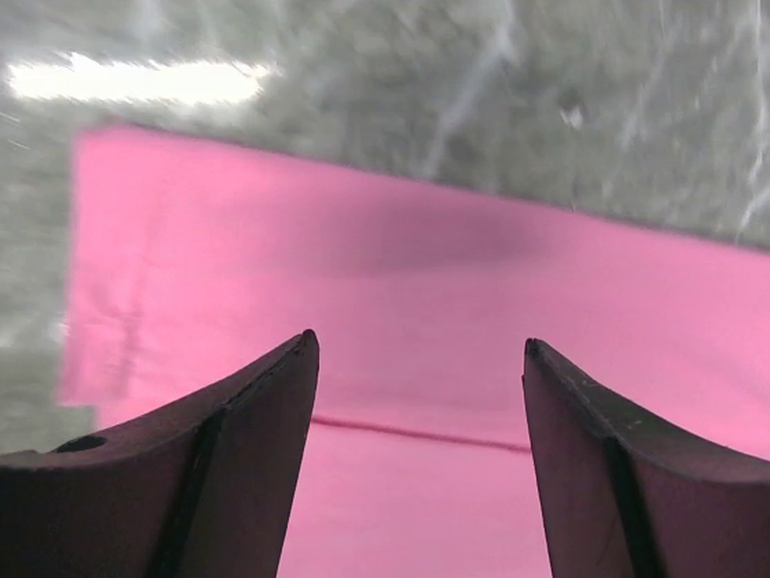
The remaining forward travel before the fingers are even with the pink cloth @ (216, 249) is 5.7 centimetres.
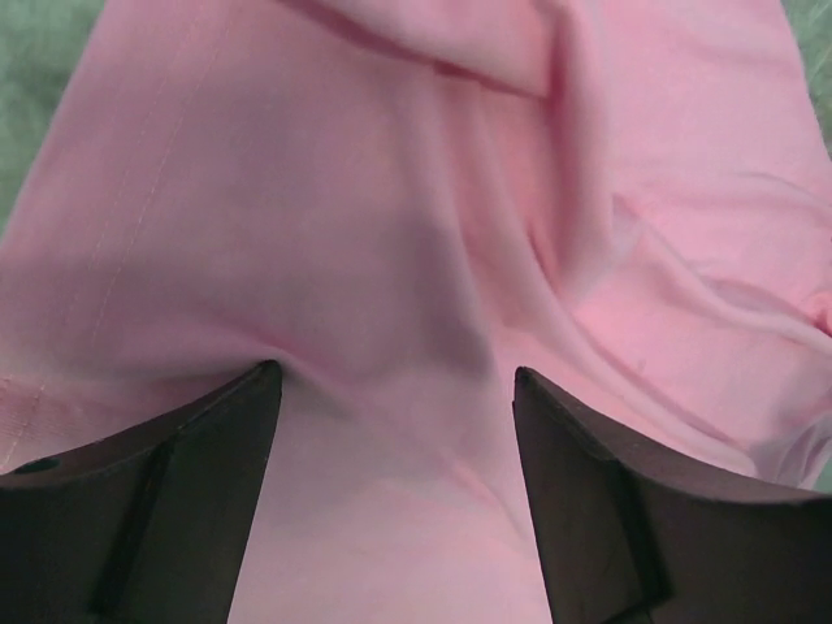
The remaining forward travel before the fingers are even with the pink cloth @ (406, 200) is 3.9 centimetres.
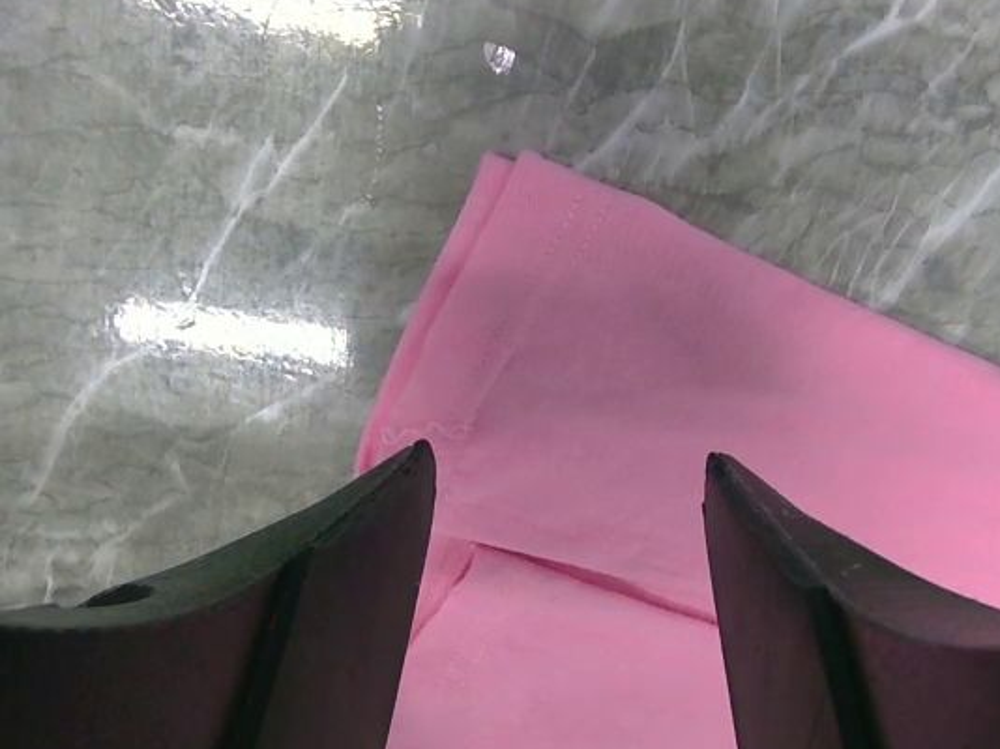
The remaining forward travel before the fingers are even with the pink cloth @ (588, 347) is 4.8 centimetres.
